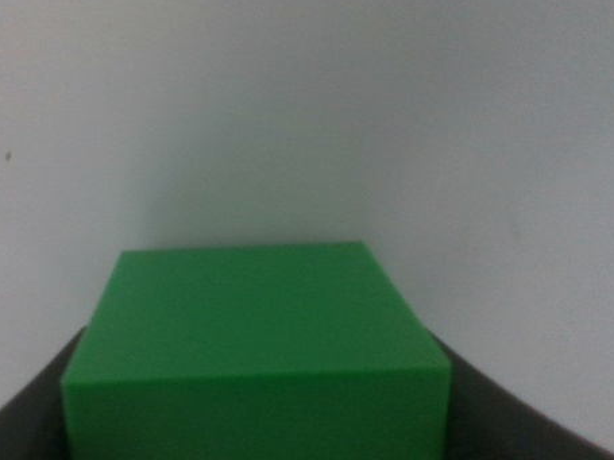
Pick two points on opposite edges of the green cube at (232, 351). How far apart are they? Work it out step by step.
Physical size ≈ 5.6 cm
Opposite edges: (74, 351), (440, 351)
Size in pixels = 440 - 74 = 366 px
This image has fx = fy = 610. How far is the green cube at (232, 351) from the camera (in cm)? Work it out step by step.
Depth = focal length × physical size / size in pixels = 610 × 5.6 / 366 = 9.3 cm
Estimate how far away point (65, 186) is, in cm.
13.0
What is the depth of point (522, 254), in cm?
13.9
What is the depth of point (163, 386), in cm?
8.5
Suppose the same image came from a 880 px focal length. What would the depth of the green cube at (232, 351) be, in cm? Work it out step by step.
Depth = focal length × physical size / size in pixels = 880 × 5.6 / 366 = 13.5 cm
